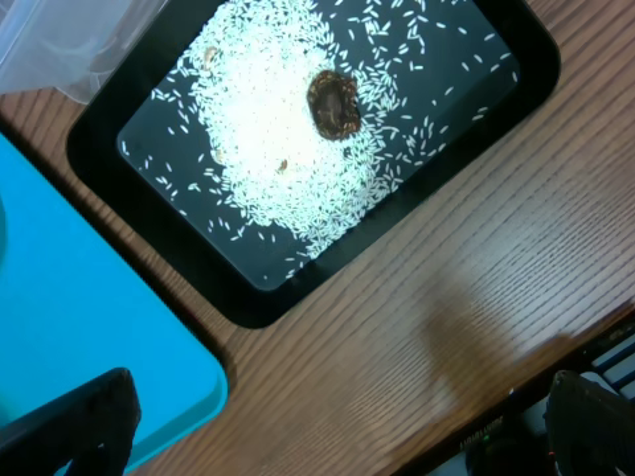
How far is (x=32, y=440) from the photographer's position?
0.067m

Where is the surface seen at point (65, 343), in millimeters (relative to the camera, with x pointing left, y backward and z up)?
(229, -401, -96)

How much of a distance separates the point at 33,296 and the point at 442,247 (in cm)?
35.2

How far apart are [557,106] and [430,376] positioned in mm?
229

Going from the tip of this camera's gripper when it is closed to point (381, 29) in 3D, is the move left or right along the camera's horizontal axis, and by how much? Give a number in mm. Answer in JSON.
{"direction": "right", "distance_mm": 36}

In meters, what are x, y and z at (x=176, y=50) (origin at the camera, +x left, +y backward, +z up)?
(0.093, -0.289, 0.125)

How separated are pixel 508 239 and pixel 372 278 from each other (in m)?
0.105

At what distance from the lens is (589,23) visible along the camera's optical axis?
25.2cm

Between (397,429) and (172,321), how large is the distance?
21.7 centimetres

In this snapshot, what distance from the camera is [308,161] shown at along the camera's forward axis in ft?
1.003

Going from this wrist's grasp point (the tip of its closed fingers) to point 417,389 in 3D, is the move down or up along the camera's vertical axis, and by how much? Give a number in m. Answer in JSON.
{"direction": "down", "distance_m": 0.096}

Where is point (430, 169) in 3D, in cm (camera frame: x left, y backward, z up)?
(-7.8, -29.2, 4.7)

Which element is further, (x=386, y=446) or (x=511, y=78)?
(x=386, y=446)

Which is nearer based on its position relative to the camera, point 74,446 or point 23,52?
point 74,446

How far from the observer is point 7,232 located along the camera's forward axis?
0.368 m

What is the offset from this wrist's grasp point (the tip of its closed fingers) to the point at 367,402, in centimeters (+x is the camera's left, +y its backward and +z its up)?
(-3.9, -28.2, -11.1)

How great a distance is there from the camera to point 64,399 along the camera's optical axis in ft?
0.258

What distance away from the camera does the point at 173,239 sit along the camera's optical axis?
326mm

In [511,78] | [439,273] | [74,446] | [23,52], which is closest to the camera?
[74,446]

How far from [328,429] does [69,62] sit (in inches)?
13.82

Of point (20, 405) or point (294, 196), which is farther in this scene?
point (20, 405)

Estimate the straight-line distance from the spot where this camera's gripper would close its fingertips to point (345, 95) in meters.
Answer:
0.227

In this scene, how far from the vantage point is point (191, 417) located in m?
0.406

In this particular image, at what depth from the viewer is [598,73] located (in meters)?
0.260

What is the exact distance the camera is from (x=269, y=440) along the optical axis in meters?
0.408

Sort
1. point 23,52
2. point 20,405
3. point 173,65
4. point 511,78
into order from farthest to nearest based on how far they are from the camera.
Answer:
point 20,405 > point 173,65 > point 511,78 > point 23,52

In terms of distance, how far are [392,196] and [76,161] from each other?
216mm
